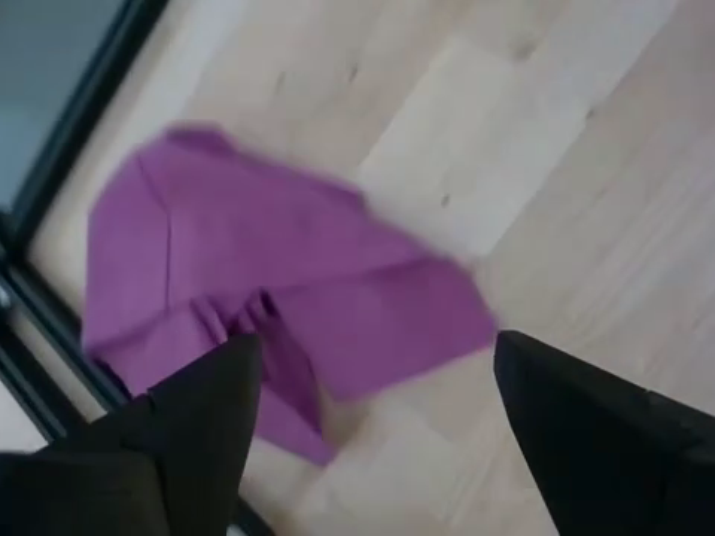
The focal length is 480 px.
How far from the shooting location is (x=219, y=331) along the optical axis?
10.54 inches

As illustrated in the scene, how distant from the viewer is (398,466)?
0.893ft

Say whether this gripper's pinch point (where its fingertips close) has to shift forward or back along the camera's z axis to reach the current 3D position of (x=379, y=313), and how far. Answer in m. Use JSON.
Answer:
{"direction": "forward", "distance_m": 0.158}

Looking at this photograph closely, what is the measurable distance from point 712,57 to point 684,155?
0.05 meters

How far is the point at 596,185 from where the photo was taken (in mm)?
251

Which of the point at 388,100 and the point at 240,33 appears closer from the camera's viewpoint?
the point at 388,100

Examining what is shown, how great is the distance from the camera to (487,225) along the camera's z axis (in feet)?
0.88

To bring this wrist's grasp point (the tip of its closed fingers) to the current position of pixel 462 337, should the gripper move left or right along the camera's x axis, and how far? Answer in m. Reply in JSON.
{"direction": "right", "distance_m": 0.051}

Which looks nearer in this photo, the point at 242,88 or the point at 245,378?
the point at 245,378

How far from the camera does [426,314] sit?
265 mm

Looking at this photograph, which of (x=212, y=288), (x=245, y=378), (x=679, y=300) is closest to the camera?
(x=245, y=378)

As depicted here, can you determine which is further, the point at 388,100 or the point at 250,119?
the point at 250,119

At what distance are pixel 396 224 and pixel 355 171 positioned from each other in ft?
0.14

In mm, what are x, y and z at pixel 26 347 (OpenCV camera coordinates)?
(-268, 65, 375)

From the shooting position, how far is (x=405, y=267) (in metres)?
0.26

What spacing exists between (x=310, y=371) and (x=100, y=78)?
0.27m

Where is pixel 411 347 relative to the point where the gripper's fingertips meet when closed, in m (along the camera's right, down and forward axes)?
(0.024, 0.024, 0.158)

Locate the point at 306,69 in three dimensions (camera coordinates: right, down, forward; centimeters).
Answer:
(-3.4, -12.9, 31.3)

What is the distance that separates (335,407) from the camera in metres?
0.28

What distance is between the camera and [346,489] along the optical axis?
0.28 m

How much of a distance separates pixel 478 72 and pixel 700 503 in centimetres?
26.2

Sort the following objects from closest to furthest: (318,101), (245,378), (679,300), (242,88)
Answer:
(245,378)
(679,300)
(318,101)
(242,88)

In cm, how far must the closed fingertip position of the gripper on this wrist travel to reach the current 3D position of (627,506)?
5.5

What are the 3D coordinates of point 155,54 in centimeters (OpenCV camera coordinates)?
(-15.3, -16.1, 35.7)

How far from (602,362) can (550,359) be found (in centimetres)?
18.0

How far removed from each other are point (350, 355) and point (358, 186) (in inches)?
3.98

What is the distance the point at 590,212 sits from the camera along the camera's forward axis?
0.25 meters
